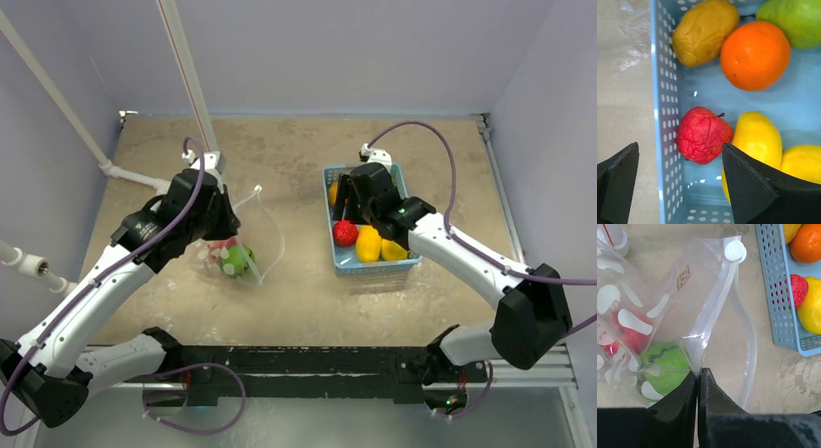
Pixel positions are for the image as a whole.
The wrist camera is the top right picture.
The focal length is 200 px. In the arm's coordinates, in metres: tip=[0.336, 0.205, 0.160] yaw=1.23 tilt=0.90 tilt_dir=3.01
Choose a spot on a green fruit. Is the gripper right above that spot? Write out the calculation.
Green fruit: pixel (803, 18)
Spot straight below the gripper: (698, 142)
Offset right in the picture ~ 0.105 m
Offset up in the picture ~ 0.121 m
Picture right, in the arm's axes = (cos(yaw), sin(yaw)) = (cos(1.23), sin(1.23)) = (0.334, 0.942)
Picture up, in the arm's axes = (-sin(yaw), cos(yaw)) = (-0.942, 0.334)
Move = offset right * picture right + offset up * picture up = 0.105 * (0.334, 0.942) + 0.121 * (-0.942, 0.334) = (-0.079, 0.139) m
New position = tip + move = (0.336, 0.205) + (-0.079, 0.139) = (0.257, 0.344) m
Length of the move = sqrt((-0.079)**2 + 0.139**2) = 0.160 m
Lined up (within 0.02 m)? 0.160 >= 0.02, so no
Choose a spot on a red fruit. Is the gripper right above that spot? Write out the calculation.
Red fruit: pixel (703, 134)
Spot straight below the gripper: (698, 142)
Offset right in the picture ~ 0.005 m
Offset up in the picture ~ 0.009 m
Picture right, in the arm's axes = (cos(yaw), sin(yaw)) = (cos(1.23), sin(1.23)) = (0.334, 0.942)
Picture up, in the arm's axes = (-sin(yaw), cos(yaw)) = (-0.942, 0.334)
Move = offset right * picture right + offset up * picture up = 0.005 * (0.334, 0.942) + 0.009 * (-0.942, 0.334) = (-0.007, 0.008) m
New position = tip + move = (0.336, 0.205) + (-0.007, 0.008) = (0.329, 0.213) m
Length of the move = sqrt((-0.007)**2 + 0.008**2) = 0.011 m
Lined up (within 0.02 m)? 0.011 < 0.02, so yes
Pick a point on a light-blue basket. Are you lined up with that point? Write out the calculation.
Light-blue basket: pixel (668, 93)
Spot straight below the gripper: (698, 142)
Offset right in the picture ~ -0.037 m
Offset up in the picture ~ 0.056 m
Picture right, in the arm's axes = (cos(yaw), sin(yaw)) = (cos(1.23), sin(1.23)) = (0.334, 0.942)
Picture up, in the arm's axes = (-sin(yaw), cos(yaw)) = (-0.942, 0.334)
Move = offset right * picture right + offset up * picture up = -0.037 * (0.334, 0.942) + 0.056 * (-0.942, 0.334) = (-0.065, -0.016) m
New position = tip + move = (0.336, 0.205) + (-0.065, -0.016) = (0.271, 0.189) m
Length of the move = sqrt((-0.065)**2 + (-0.016)**2) = 0.067 m
Lined up (within 0.02 m)? 0.067 >= 0.02, so no
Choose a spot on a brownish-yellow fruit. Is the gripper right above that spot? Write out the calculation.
Brownish-yellow fruit: pixel (705, 30)
Spot straight below the gripper: (698, 142)
Offset right in the picture ~ 0.008 m
Offset up in the picture ~ 0.125 m
Picture right, in the arm's axes = (cos(yaw), sin(yaw)) = (cos(1.23), sin(1.23)) = (0.334, 0.942)
Picture up, in the arm's axes = (-sin(yaw), cos(yaw)) = (-0.942, 0.334)
Move = offset right * picture right + offset up * picture up = 0.008 * (0.334, 0.942) + 0.125 * (-0.942, 0.334) = (-0.115, 0.049) m
New position = tip + move = (0.336, 0.205) + (-0.115, 0.049) = (0.221, 0.254) m
Length of the move = sqrt((-0.115)**2 + 0.049**2) = 0.125 m
Lined up (within 0.02 m)? 0.125 >= 0.02, so no
